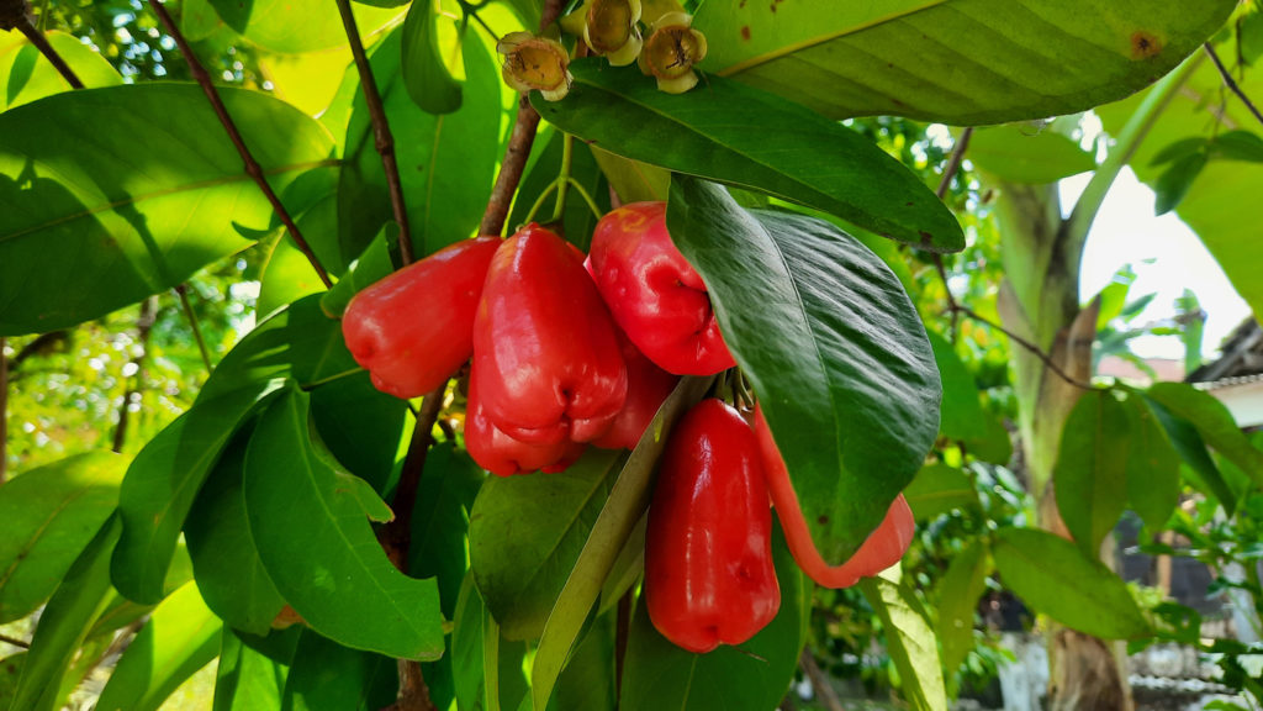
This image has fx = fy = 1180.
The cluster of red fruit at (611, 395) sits 348 millimeters from the camera.
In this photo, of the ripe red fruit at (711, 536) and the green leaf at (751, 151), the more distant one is the ripe red fruit.
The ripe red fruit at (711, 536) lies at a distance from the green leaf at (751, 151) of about 118 millimeters.
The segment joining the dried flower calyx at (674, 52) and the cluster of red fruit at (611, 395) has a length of 100 millimeters.
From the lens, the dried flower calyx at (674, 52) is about 335 millimeters away.
